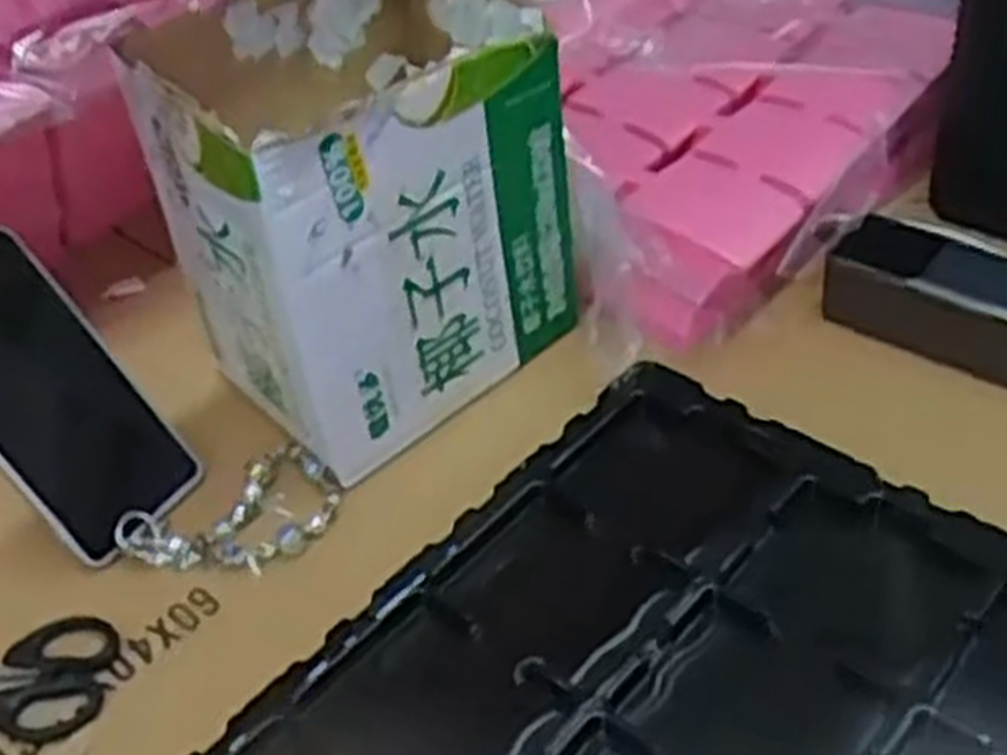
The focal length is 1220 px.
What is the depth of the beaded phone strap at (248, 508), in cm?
62.7
